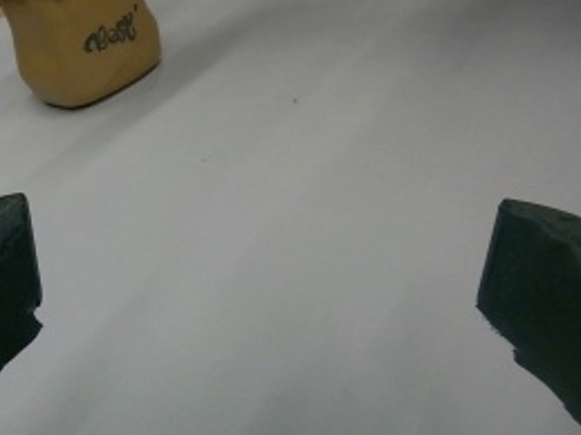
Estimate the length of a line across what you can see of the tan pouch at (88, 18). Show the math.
Actual size ≈ 7.2 cm
Edges: (15, 44), (142, 0)
Apparent size = √((142 − 15)² + (44 − 0)²) = 134 px
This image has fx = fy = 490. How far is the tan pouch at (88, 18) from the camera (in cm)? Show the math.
Distance = focal length × actual size / apparent size = 490 × 7.2 / 134 = 26.3 cm
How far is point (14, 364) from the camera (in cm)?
15.9
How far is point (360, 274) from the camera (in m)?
0.16
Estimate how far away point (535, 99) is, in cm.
21.6
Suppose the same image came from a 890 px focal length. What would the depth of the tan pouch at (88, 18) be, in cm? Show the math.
Distance = focal length × actual size / apparent size = 890 × 7.2 / 134 = 47.8 cm
